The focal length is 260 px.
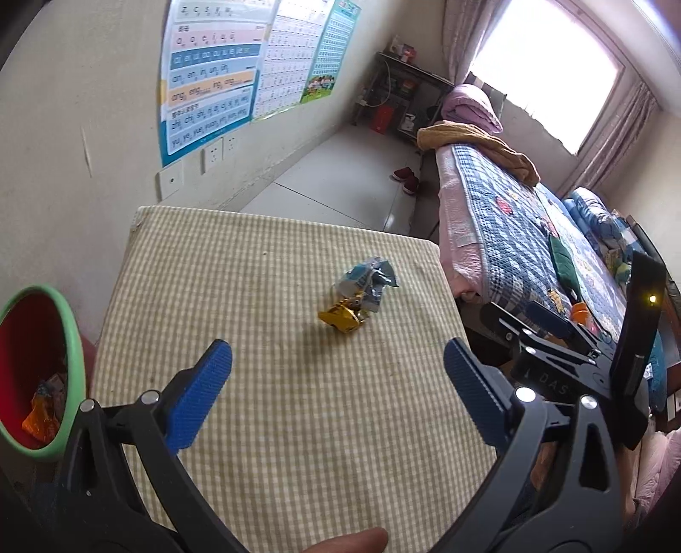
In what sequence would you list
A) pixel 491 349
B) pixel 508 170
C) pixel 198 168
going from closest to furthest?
pixel 491 349, pixel 198 168, pixel 508 170

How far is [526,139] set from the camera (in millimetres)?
1939

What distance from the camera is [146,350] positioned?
234 millimetres

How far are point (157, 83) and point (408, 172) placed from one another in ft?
5.03

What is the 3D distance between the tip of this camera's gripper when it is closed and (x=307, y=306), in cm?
22.1

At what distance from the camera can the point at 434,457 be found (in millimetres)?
253

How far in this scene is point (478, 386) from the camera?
0.08 meters

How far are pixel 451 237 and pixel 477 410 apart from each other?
0.60 m

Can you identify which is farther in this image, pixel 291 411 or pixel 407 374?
pixel 407 374

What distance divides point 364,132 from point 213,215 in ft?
6.63

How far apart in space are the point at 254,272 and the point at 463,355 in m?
0.31

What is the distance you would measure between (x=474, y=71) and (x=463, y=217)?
2184 millimetres

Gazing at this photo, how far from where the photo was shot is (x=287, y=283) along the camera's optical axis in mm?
359

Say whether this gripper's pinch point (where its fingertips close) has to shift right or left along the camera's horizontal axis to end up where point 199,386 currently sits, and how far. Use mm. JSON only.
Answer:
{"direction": "left", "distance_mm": 50}

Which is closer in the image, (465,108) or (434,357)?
(434,357)

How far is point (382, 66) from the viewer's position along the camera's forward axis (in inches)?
70.07

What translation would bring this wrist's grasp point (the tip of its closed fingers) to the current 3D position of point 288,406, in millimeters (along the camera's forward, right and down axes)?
(127, -55, 121)

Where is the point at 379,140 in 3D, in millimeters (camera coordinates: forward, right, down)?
(2019, 342, -1062)

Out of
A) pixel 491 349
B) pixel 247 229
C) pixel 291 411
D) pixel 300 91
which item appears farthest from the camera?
pixel 300 91

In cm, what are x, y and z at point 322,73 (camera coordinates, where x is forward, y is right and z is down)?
(104.5, -8.2, -96.0)

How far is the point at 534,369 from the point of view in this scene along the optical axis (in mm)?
109

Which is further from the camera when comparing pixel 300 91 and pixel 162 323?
pixel 300 91

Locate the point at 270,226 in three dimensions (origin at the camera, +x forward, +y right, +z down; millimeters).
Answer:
(414, -111, -64)

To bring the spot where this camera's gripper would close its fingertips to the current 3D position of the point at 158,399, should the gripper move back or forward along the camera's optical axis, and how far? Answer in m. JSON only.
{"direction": "back", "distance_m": 0.068}

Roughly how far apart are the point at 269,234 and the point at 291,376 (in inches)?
8.83

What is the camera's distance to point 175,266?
31.3 cm

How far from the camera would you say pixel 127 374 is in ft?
0.68
